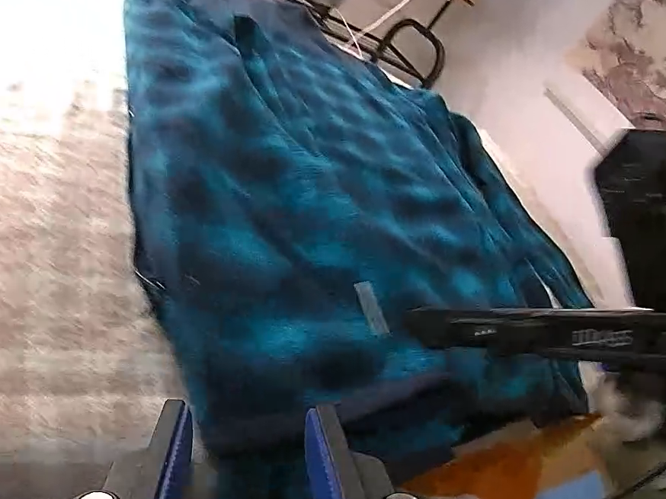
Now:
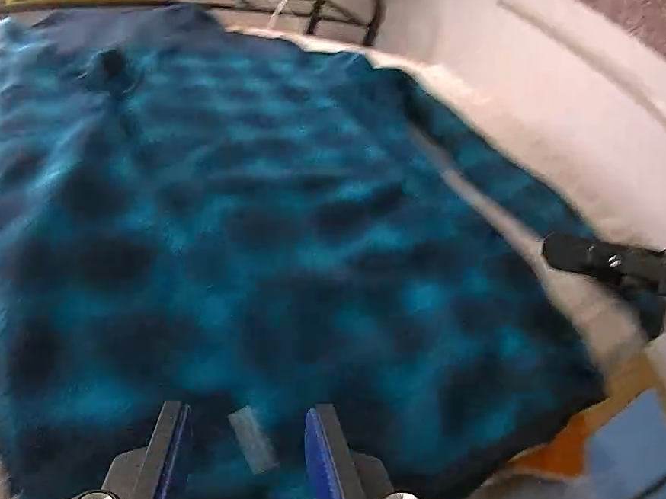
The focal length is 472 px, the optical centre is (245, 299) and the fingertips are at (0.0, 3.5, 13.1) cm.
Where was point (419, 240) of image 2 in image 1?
[469, 243]
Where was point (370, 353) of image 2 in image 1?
[431, 304]
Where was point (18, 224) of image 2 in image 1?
[177, 108]
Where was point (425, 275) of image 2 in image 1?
[470, 271]
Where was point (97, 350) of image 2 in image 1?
[244, 217]
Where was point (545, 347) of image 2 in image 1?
[551, 355]
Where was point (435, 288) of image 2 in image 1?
[477, 282]
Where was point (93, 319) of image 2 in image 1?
[239, 196]
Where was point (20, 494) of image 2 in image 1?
[163, 312]
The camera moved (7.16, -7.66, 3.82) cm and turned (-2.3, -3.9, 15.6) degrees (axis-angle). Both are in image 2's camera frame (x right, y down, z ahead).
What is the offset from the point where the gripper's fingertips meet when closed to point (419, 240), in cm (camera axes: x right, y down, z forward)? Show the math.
In image 1: (469, 243)
Lens distortion: too large to triangulate
Estimated depth ≈ 33.7 cm
Right of the camera ≈ 13.1 cm
Down from the camera ≈ -4.5 cm
Offset = (right, down, depth) - fingertips = (13.1, -4.5, 33.7) - (0.0, 3.5, 13.1) = (13.1, -8.0, 20.6) cm
Between the fingers? no
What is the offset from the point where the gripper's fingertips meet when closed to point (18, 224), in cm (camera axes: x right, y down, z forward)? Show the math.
In image 1: (177, 108)
Lens distortion: too large to triangulate
Estimated depth ≈ 24.3 cm
Right of the camera ≈ -12.9 cm
Down from the camera ≈ -4.3 cm
Offset = (right, down, depth) - fingertips = (-12.9, -4.3, 24.3) - (0.0, 3.5, 13.1) = (-12.9, -7.8, 11.2) cm
Between the fingers? no
